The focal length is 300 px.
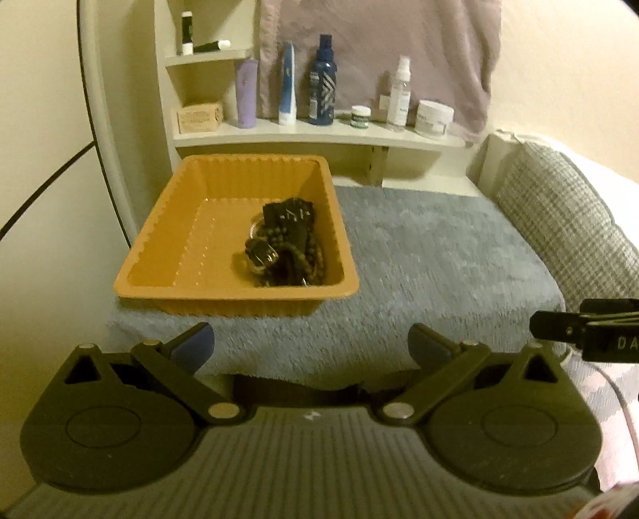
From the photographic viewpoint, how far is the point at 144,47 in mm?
367

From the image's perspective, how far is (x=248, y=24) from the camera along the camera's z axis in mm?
367

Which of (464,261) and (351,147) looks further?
(351,147)

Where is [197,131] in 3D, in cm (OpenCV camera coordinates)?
(-18.4, -19.7, 42.2)

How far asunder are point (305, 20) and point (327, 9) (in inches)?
1.60

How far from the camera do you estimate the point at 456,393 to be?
0.211 ft

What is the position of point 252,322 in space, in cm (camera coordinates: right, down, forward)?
(-5.9, 6.7, 28.5)

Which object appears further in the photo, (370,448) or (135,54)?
(135,54)

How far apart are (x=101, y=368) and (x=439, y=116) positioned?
1.714 feet

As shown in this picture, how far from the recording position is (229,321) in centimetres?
28.3

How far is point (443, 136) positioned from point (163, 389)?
523 mm

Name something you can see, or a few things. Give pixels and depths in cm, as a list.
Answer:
- pale shelf [319,137]: 42.7 cm
- fuzzy grey blanket [418,260]: 36.7 cm
- white jar [434,117]: 42.9 cm
- orange tray [159,239]: 29.5 cm
- dark blue bottle [323,85]: 40.5 cm

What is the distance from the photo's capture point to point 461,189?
0.545 meters

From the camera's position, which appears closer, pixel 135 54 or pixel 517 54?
pixel 135 54

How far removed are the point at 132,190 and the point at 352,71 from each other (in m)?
0.502

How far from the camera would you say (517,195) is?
440mm

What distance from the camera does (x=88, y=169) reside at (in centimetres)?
40.7

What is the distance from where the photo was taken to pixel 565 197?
1.147 feet
